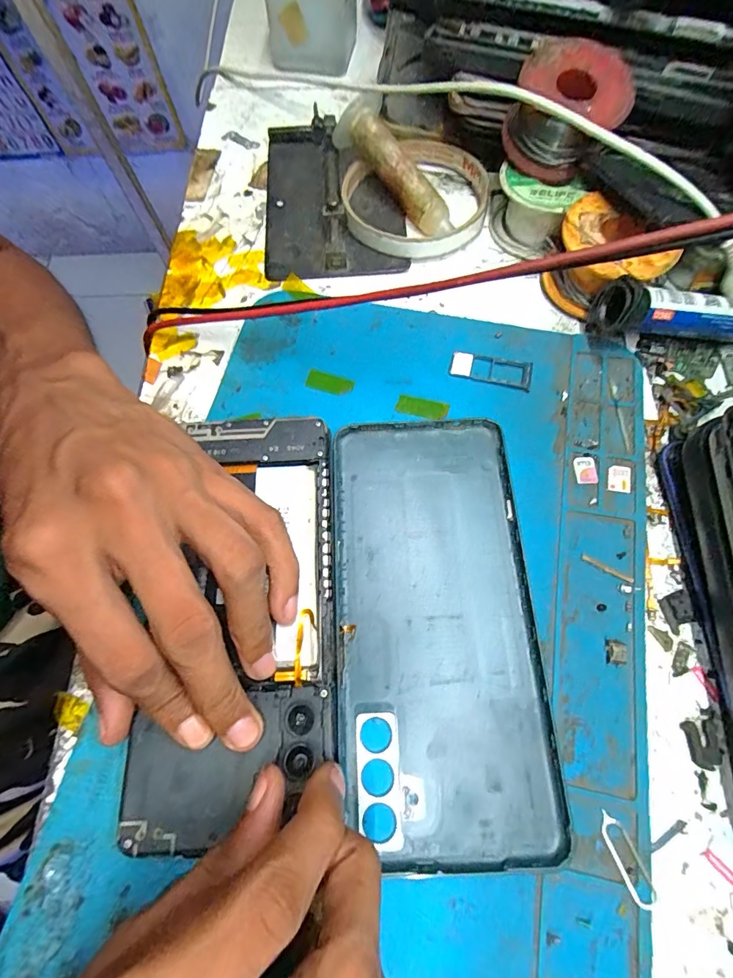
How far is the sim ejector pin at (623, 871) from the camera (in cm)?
14.2
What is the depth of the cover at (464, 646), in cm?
17.0
